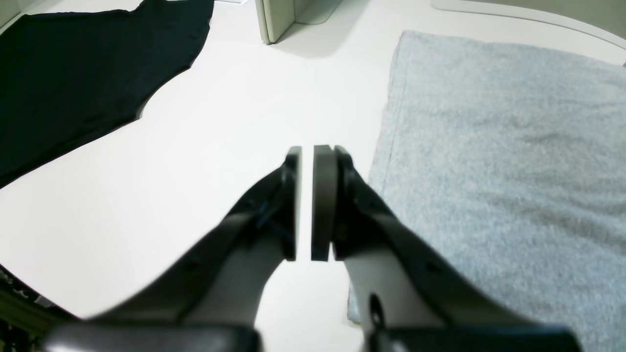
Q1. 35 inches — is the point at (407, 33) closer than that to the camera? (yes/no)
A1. Yes

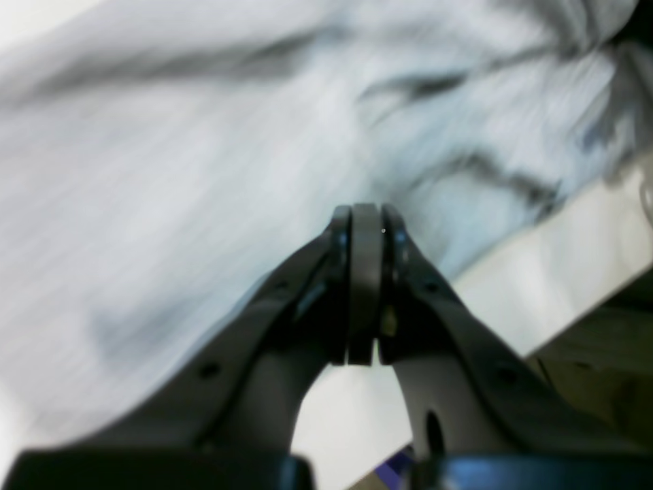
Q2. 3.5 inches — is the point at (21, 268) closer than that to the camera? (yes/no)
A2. No

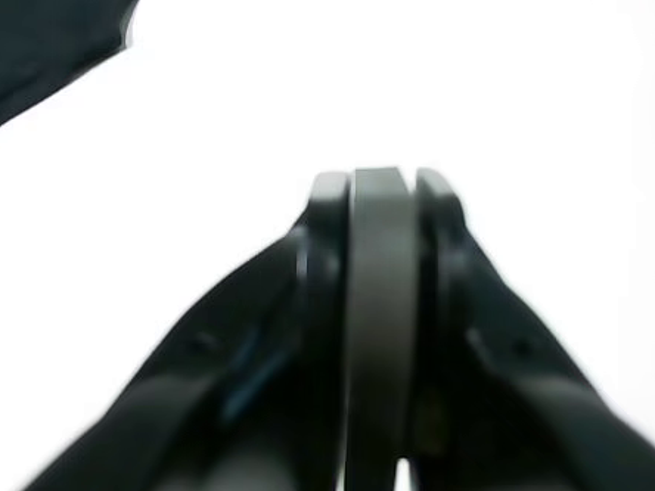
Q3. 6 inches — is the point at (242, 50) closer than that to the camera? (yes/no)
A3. No

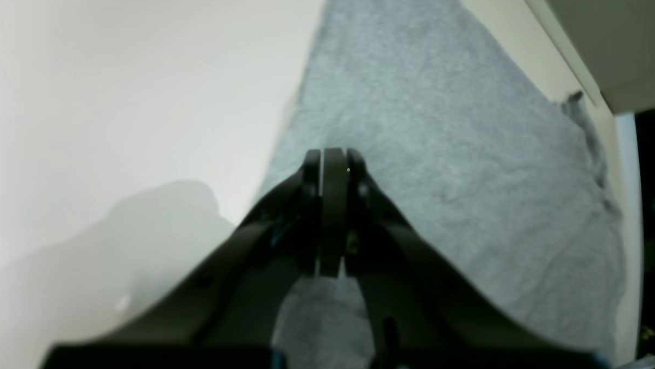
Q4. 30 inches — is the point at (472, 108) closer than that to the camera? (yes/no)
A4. Yes

